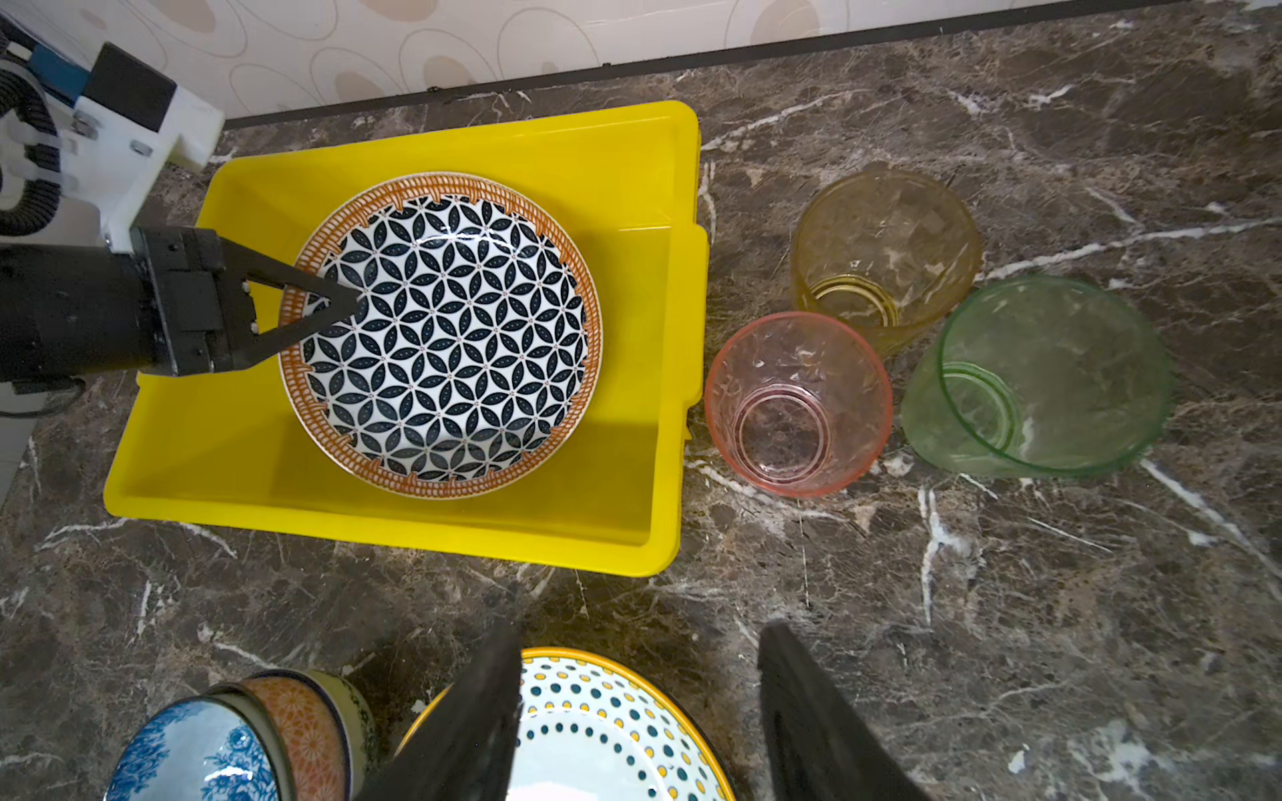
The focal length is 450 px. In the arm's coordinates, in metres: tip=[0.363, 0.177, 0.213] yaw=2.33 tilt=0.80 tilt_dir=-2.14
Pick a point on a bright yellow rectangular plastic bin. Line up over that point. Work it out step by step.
Bright yellow rectangular plastic bin: at (388, 528)
Spot straight below the gripper: (712, 582)
Gap right in the image ≈ -0.156 m
Gap up in the image ≈ 0.028 m
Image right, in the arm's axes = (cos(yaw), sin(yaw)) = (cos(2.33), sin(2.33)) = (-0.688, 0.725)
Image up, in the arm's axes = (-sin(yaw), cos(yaw)) = (-0.725, -0.688)
Move = gap right × image right + gap up × image up = -0.156 × (-0.688, 0.725) + 0.028 × (-0.725, -0.688) = (0.087, -0.132) m
New position = tip + move = (0.363, 0.177) + (0.087, -0.132) = (0.450, 0.045) m
Length of the move = √(0.087² + (-0.132)²) = 0.158 m
Lined up already (within 0.02 m)? 0.158 ≥ 0.02, so no
